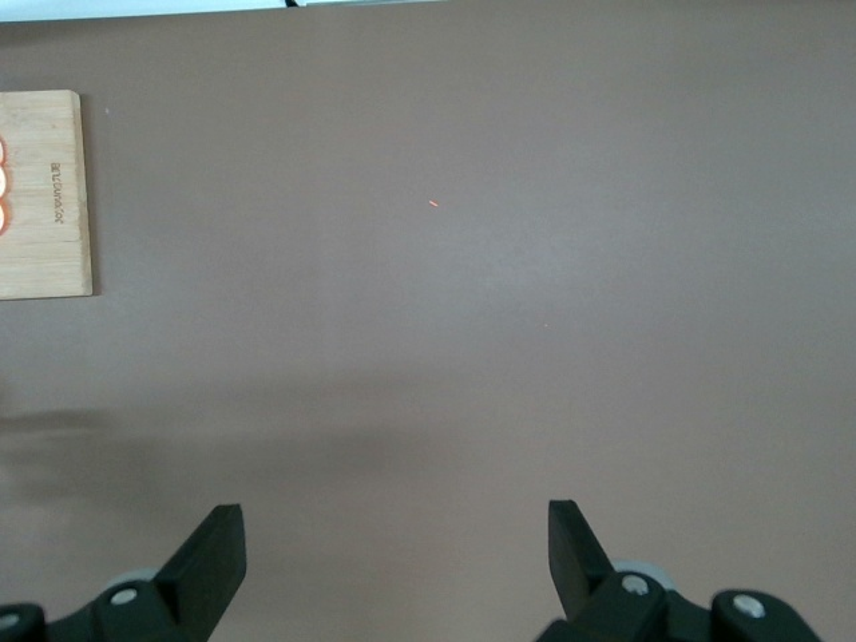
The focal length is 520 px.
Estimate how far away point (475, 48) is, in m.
0.608
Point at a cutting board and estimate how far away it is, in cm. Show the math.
Position in the image: (46, 261)
Edges: (46, 91), (46, 296)
Size in the image = 296 − 91 = 205 px
Actual size ≈ 23.8 cm
Depth = focal length × actual size / size in the image = 520 × 23.8 / 205 = 60.4 cm
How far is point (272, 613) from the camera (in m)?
0.630
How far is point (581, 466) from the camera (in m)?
0.622
